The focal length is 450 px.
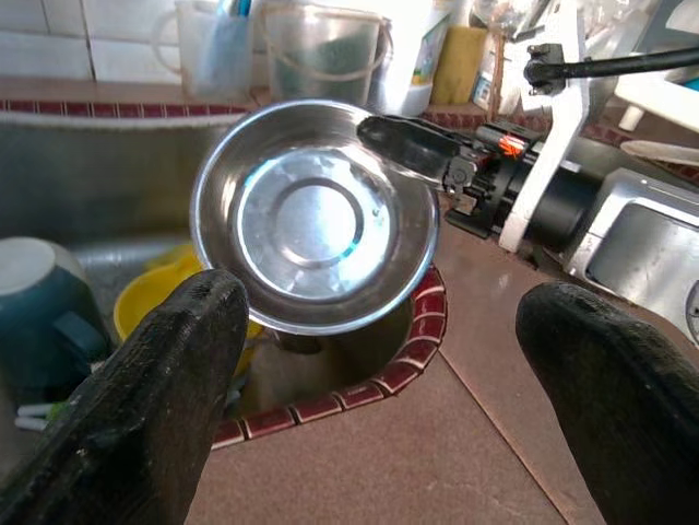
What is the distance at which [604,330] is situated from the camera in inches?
2.91

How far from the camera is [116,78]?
1.395ft

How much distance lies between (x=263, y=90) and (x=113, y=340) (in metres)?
0.276

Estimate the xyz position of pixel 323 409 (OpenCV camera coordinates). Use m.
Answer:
(-0.013, 0.060, 0.179)

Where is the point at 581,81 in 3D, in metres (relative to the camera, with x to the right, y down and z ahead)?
(0.099, -0.079, 0.189)

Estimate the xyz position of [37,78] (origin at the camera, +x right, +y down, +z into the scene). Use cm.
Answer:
(-29.1, -16.8, 39.6)

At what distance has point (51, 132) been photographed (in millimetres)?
352

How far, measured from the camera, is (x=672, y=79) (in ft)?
1.908

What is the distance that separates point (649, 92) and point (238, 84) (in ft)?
1.805

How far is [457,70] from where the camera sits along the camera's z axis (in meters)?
0.558

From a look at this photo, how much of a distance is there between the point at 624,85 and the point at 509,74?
0.202m

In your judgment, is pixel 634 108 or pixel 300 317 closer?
pixel 300 317

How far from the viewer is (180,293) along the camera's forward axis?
8.3 cm

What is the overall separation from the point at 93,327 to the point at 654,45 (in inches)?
30.84

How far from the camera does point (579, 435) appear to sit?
0.258ft

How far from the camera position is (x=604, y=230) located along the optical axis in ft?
0.676

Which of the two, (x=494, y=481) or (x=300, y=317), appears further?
(x=300, y=317)

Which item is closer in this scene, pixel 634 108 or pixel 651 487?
pixel 651 487

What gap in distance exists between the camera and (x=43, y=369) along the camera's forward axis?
310 mm

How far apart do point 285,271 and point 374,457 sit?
143mm

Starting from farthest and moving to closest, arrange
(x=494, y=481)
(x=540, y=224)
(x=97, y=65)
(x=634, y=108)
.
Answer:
(x=634, y=108), (x=97, y=65), (x=540, y=224), (x=494, y=481)

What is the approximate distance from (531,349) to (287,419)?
110 millimetres

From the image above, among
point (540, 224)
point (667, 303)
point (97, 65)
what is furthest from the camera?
point (97, 65)
